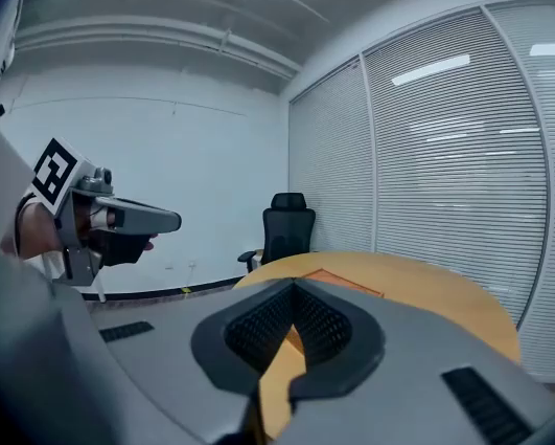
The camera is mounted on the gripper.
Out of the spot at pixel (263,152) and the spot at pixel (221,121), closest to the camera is the spot at pixel (221,121).
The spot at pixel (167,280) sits 165 cm from the camera.
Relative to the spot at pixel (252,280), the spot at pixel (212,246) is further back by 119 cm.
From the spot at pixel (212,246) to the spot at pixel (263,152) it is 135 cm.
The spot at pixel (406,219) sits 83 cm from the camera.
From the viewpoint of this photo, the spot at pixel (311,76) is 135 cm away.
